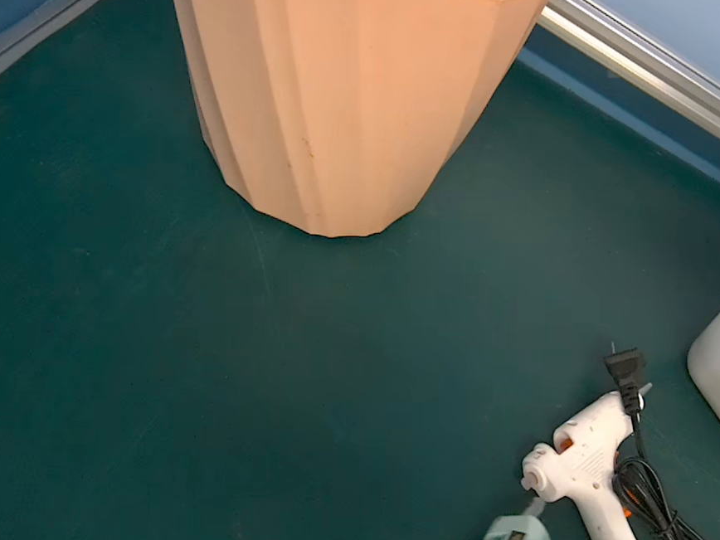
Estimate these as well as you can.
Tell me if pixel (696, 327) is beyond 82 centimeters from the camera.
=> nope
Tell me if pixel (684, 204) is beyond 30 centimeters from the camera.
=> yep
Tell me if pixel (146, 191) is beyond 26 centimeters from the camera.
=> yep
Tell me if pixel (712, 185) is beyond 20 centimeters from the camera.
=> yep
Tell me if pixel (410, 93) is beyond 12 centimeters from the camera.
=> yep
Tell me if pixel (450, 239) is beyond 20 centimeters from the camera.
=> yep
